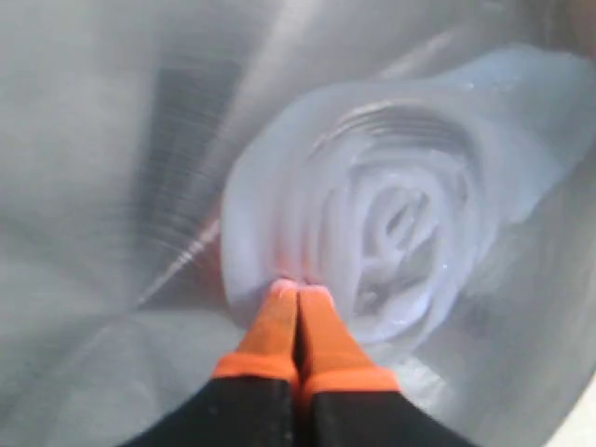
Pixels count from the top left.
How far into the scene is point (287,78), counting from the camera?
About 9.6 cm
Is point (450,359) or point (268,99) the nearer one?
Point (268,99)
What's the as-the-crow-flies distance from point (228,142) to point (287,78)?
About 1.9 cm
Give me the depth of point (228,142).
About 9.9 cm
